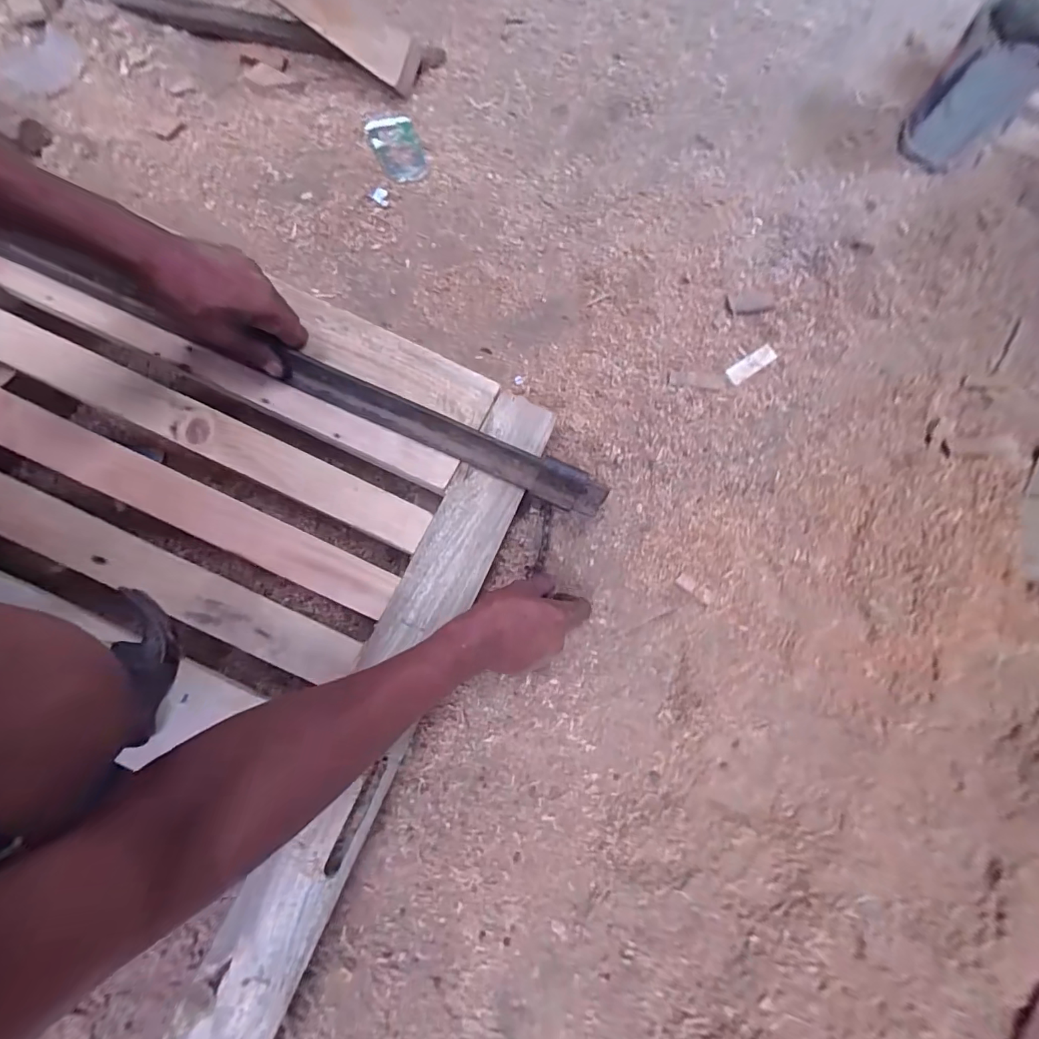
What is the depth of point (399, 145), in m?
0.736
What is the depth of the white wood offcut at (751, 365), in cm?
65.7
